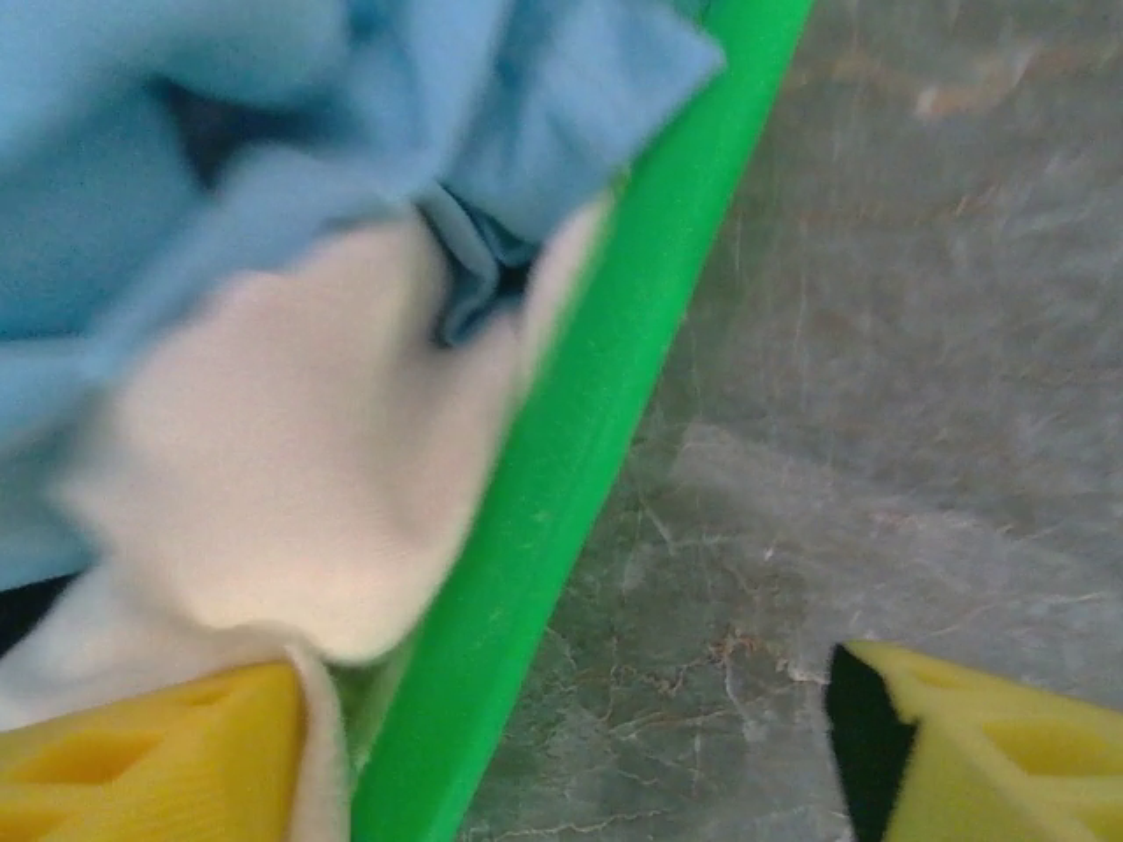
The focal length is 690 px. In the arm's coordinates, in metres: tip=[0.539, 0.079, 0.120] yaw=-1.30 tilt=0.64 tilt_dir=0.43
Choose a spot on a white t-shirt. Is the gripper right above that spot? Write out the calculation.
White t-shirt: pixel (299, 474)
Spot straight below the gripper: (609, 611)
Offset right in the picture ≈ -0.027 m
Offset up in the picture ≈ 0.026 m
Picture right, in the arm's axes = (cos(yaw), sin(yaw)) = (cos(-1.30), sin(-1.30)) = (0.267, -0.964)
Picture up, in the arm's axes = (-sin(yaw), cos(yaw)) = (0.964, 0.267)
Move = offset right × picture right + offset up × picture up = -0.027 × (0.267, -0.964) + 0.026 × (0.964, 0.267) = (0.018, 0.033) m
New position = tip + move = (0.539, 0.079) + (0.018, 0.033) = (0.557, 0.112) m
Length of the move = √(0.018² + 0.033²) = 0.038 m
Lined up (within 0.02 m)? 0.038 ≥ 0.02, so no
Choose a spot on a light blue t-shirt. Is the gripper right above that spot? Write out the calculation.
Light blue t-shirt: pixel (211, 158)
Spot straight below the gripper: (609, 611)
Offset right in the picture ≈ -0.043 m
Offset up in the picture ≈ 0.069 m
Picture right, in the arm's axes = (cos(yaw), sin(yaw)) = (cos(-1.30), sin(-1.30)) = (0.267, -0.964)
Picture up, in the arm's axes = (-sin(yaw), cos(yaw)) = (0.964, 0.267)
Move = offset right × picture right + offset up × picture up = -0.043 × (0.267, -0.964) + 0.069 × (0.964, 0.267) = (0.055, 0.060) m
New position = tip + move = (0.539, 0.079) + (0.055, 0.060) = (0.594, 0.139) m
Length of the move = √(0.055² + 0.060²) = 0.081 m
Lined up (within 0.02 m)? 0.081 ≥ 0.02, so no
